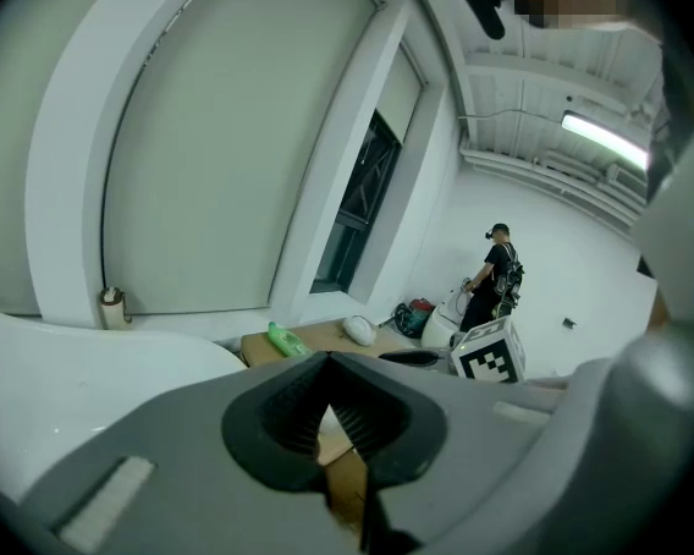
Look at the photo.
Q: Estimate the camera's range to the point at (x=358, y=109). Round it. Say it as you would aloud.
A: Two feet
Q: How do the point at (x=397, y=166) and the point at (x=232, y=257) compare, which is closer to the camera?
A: The point at (x=232, y=257)
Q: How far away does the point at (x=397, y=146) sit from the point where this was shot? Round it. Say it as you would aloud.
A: Four feet
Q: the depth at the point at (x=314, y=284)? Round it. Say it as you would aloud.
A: Five feet
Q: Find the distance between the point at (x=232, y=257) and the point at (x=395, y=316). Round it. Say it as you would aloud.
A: Eight feet
